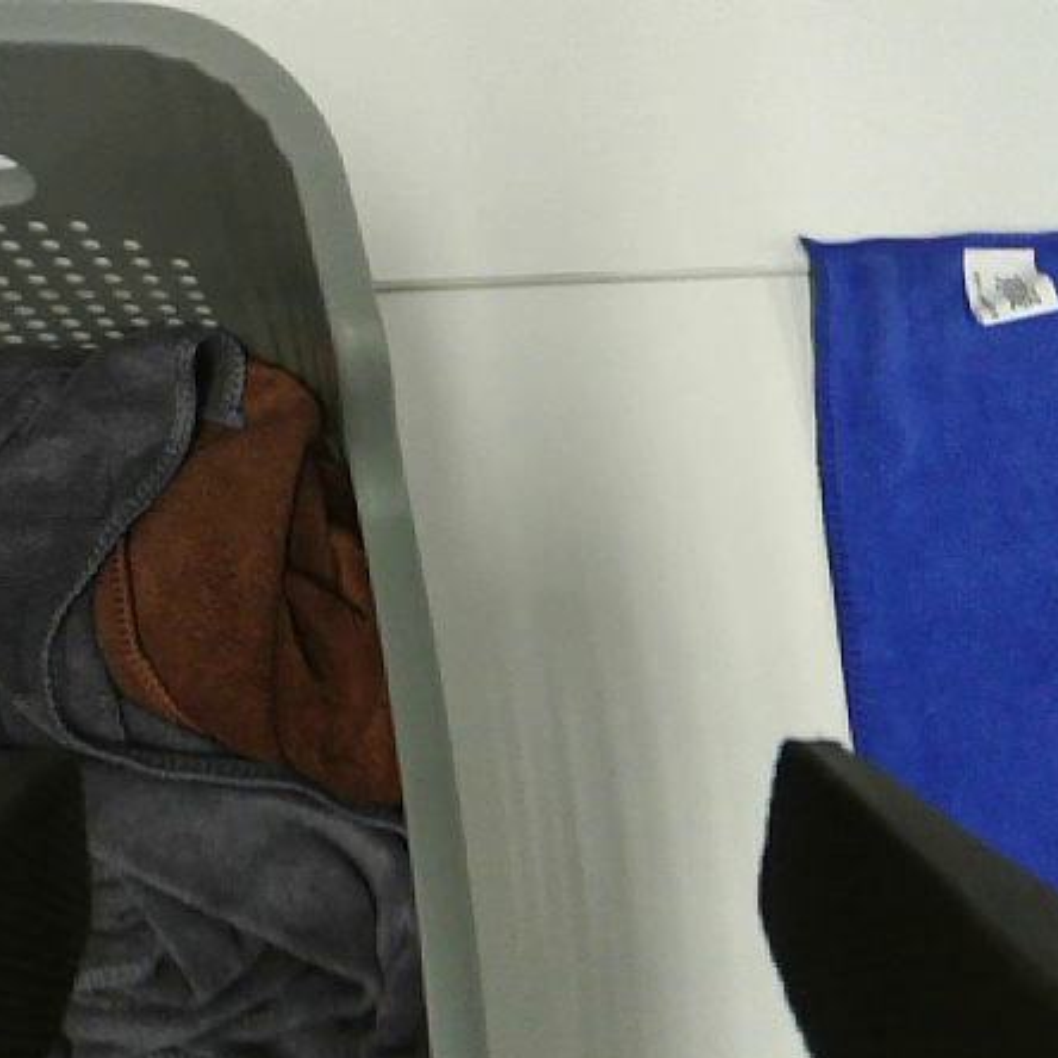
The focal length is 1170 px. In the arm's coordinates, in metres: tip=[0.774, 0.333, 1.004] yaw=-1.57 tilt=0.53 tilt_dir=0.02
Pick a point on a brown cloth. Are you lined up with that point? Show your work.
Brown cloth: pixel (234, 608)
Where the gripper would land: (417, 777)
Error right in the picture ≈ -0.053 m
Error up in the picture ≈ 0.043 m
Picture right, in the arm's axes = (cos(yaw), sin(yaw)) = (cos(-1.57), sin(-1.57)) = (0.001, -1.000)
Picture up, in the arm's axes = (-sin(yaw), cos(yaw)) = (1.000, 0.001)
Move = error right × picture right + error up × picture up = -0.053 × (0.001, -1.000) + 0.043 × (1.000, 0.001) = (0.043, 0.053) m
Target = tip + move = (0.774, 0.333) + (0.043, 0.053) = (0.817, 0.386) m
Length of the move = √(0.043² + 0.053²) = 0.068 m
Lined up (within 0.02 m)? 0.068 ≥ 0.02, so no
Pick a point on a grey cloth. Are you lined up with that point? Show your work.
Grey cloth: pixel (251, 990)
Where the gripper would land: (417, 777)
Error right in the picture ≈ -0.046 m
Error up in the picture ≈ -0.066 m
Picture right, in the arm's axes = (cos(yaw), sin(yaw)) = (cos(-1.57), sin(-1.57)) = (0.001, -1.000)
Picture up, in the arm's axes = (-sin(yaw), cos(yaw)) = (1.000, 0.001)
Move = error right × picture right + error up × picture up = -0.046 × (0.001, -1.000) + (-0.066) × (1.000, 0.001) = (-0.066, 0.046) m
Target = tip + move = (0.774, 0.333) + (-0.066, 0.046) = (0.708, 0.379) m
Length of the move = √((-0.066)² + 0.046²) = 0.080 m
Lined up (within 0.02 m)? 0.080 ≥ 0.02, so no
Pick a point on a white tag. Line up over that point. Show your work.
White tag: pixel (1009, 287)
Where the gripper would land: (417, 777)
Error right in the picture ≈ 0.212 m
Error up in the picture ≈ 0.167 m
Picture right, in the arm's axes = (cos(yaw), sin(yaw)) = (cos(-1.57), sin(-1.57)) = (0.001, -1.000)
Picture up, in the arm's axes = (-sin(yaw), cos(yaw)) = (1.000, 0.001)
Move = error right × picture right + error up × picture up = 0.212 × (0.001, -1.000) + 0.167 × (1.000, 0.001) = (0.167, -0.212) m
Target = tip + move = (0.774, 0.333) + (0.167, -0.212) = (0.941, 0.121) m
Length of the move = √(0.167² + (-0.212)²) = 0.270 m
Lined up before the move (within 0.02 m)? 0.270 ≥ 0.02, so no
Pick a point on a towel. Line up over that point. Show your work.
Towel: pixel (1009, 463)
Where the gripper would land: (417, 777)
Error right in the picture ≈ 0.207 m
Error up in the picture ≈ 0.102 m
Picture right, in the arm's axes = (cos(yaw), sin(yaw)) = (cos(-1.57), sin(-1.57)) = (0.001, -1.000)
Picture up, in the arm's axes = (-sin(yaw), cos(yaw)) = (1.000, 0.001)
Move = error right × picture right + error up × picture up = 0.207 × (0.001, -1.000) + 0.102 × (1.000, 0.001) = (0.102, -0.207) m
Target = tip + move = (0.774, 0.333) + (0.102, -0.207) = (0.876, 0.126) m
Length of the move = √(0.102² + (-0.207)²) = 0.231 m
Lined up before the move (within 0.02 m)? 0.231 ≥ 0.02, so no
